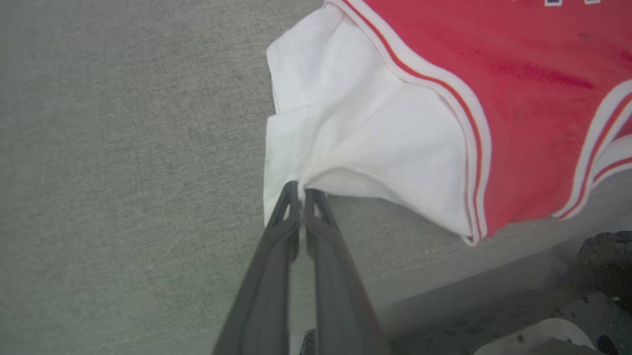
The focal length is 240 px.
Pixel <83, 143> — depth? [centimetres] 13.0 cm.
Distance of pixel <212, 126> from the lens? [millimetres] 132 mm.
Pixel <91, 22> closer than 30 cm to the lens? Yep.
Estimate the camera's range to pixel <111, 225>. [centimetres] 12.2 cm.
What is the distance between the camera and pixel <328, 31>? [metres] 0.138 m.
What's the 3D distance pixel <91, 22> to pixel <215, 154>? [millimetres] 137 mm.
